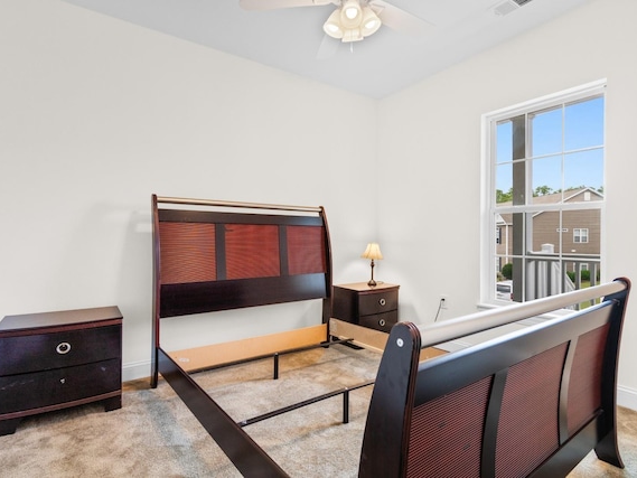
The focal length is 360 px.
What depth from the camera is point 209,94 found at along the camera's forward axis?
313cm

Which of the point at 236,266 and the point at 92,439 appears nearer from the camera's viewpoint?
the point at 92,439

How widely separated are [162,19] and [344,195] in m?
2.31

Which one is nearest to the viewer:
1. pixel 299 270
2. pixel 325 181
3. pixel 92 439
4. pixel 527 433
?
pixel 527 433

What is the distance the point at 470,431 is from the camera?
3.49ft

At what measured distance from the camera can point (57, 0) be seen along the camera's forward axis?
2472mm

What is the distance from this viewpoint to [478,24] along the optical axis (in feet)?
9.12

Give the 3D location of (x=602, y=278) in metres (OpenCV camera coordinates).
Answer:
(1.97, 0.27, 2.52)

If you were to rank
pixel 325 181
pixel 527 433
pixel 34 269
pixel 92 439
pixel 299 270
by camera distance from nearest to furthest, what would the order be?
pixel 527 433 → pixel 92 439 → pixel 34 269 → pixel 299 270 → pixel 325 181

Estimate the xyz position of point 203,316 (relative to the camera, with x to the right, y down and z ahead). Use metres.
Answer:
(-1.00, 0.67, 3.08)

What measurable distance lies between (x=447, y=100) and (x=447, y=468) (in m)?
3.35

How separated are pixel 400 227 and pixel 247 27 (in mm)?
2450

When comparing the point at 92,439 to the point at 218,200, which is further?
the point at 218,200

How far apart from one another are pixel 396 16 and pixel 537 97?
1477mm

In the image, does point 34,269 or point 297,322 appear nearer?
point 34,269

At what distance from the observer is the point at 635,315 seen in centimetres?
235

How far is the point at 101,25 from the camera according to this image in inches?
104

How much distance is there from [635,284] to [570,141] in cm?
115

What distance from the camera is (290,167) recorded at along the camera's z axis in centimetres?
362

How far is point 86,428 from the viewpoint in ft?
6.72

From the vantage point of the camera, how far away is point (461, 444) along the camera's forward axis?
104 centimetres

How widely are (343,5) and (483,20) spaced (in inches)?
51.2

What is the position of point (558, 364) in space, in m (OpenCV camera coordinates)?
(0.90, 0.47, 1.37)
